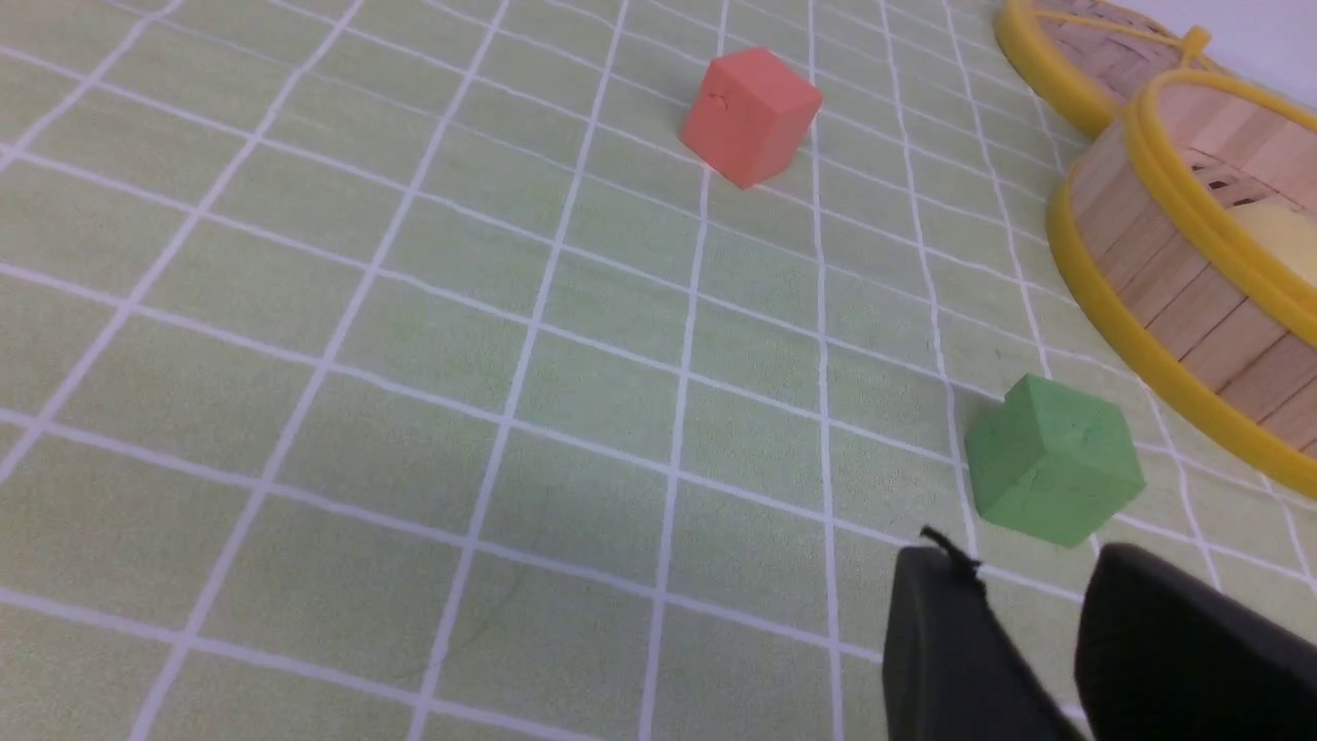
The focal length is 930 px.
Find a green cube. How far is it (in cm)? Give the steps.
Pixel: (1055, 472)
Edges: (1029, 536), (1078, 390)
Span in the image = sqrt((1078 - 1029)**2 + (536 - 390)**2) = 154 px
True span ~ 4.8 cm
Depth = focal length * true span / span in the image = 930 * 4.8 / 154 = 29.0 cm
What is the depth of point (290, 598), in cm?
19.7
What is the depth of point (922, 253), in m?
0.38
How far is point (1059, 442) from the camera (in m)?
0.28
